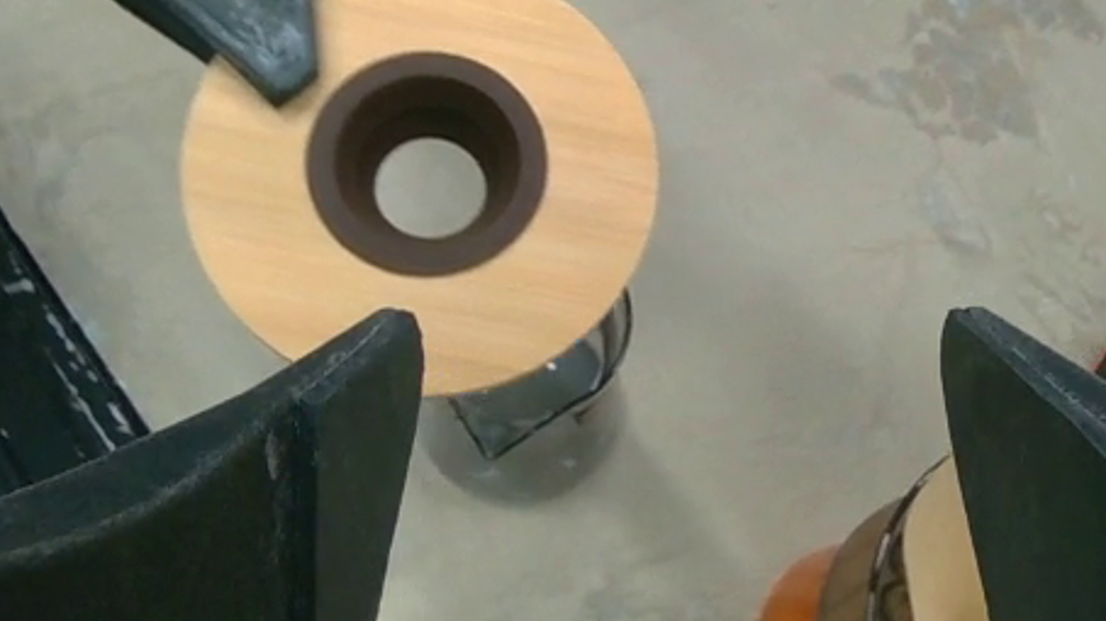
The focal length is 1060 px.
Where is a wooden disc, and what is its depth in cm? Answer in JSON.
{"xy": [410, 8], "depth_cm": 28.5}
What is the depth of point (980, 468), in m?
0.13
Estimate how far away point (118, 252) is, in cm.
46.8
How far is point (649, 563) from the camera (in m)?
0.45
